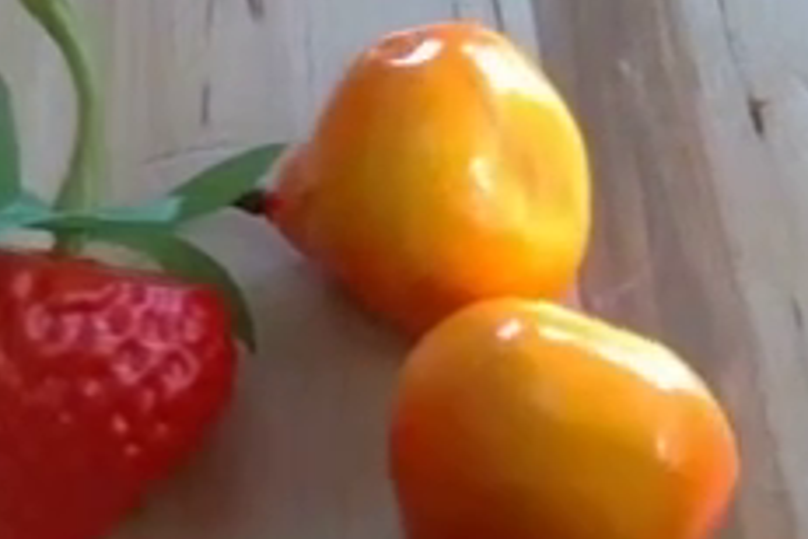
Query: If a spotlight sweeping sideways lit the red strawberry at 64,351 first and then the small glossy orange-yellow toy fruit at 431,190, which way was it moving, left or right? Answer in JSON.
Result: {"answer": "right"}
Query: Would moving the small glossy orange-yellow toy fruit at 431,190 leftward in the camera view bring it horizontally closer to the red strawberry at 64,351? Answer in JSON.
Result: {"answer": "yes"}
